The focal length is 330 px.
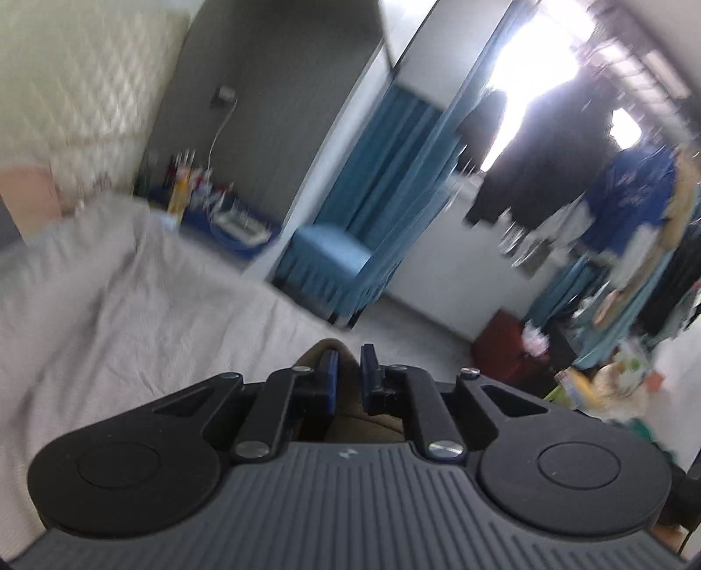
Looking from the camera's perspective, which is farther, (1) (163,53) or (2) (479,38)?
(2) (479,38)

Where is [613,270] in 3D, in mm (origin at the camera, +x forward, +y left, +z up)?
(1064, -1102, 18)

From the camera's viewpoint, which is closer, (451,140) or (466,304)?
(451,140)

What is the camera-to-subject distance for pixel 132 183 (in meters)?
0.875

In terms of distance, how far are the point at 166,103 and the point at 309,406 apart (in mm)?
1136

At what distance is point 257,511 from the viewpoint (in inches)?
1.77

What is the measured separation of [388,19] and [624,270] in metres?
1.330

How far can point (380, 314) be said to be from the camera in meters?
2.404

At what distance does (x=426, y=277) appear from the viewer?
7.864 ft

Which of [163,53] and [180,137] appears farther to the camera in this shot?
[180,137]

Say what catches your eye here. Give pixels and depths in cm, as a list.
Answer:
- grey bedspread (131, 316): 47.7 cm

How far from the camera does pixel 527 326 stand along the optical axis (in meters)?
2.025

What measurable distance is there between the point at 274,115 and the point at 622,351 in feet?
7.210

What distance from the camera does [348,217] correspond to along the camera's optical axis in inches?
85.56

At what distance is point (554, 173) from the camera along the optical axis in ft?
3.469

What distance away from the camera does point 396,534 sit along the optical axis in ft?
0.136

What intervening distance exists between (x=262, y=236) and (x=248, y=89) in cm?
62.8

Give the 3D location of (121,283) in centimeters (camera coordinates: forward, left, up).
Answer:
(49.2, 42.0, -1.5)
